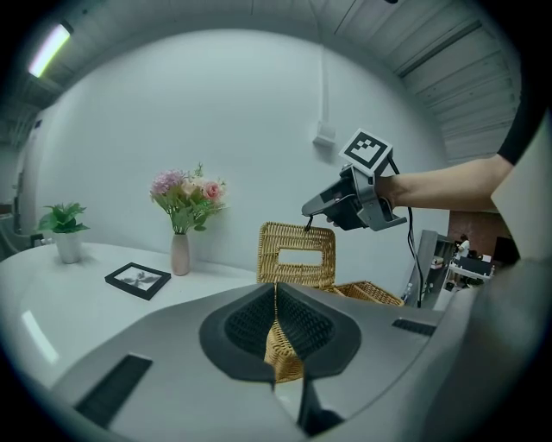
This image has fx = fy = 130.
camera proximity the surface at [217, 236] vs the surface at [363, 128]: surface at [217, 236]
the surface at [313, 114] distance to camera (mm): 503
nearer of the surface at [254, 273] and the surface at [353, 264]: surface at [254, 273]
